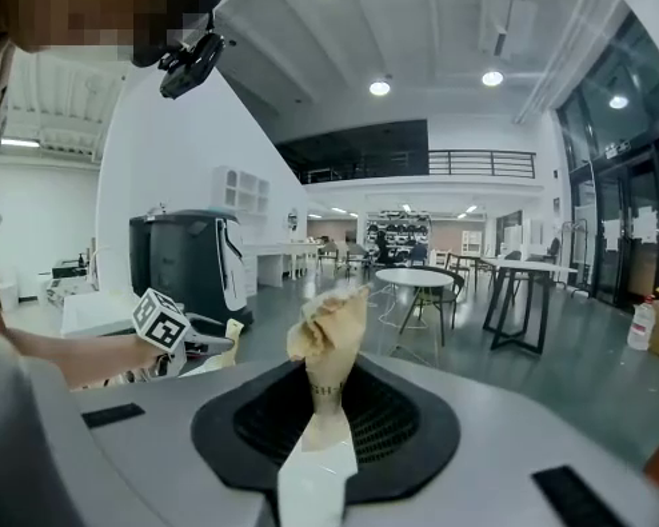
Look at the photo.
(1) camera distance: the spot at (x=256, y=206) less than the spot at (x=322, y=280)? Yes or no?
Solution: yes
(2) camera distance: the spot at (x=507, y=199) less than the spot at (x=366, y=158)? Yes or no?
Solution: yes
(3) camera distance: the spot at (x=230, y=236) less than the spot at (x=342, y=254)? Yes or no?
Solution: yes
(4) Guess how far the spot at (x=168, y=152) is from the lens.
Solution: 1.86 metres
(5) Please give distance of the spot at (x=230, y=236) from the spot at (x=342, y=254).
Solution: 4.01 metres
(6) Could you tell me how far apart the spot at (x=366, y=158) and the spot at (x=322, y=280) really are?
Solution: 4.65 metres
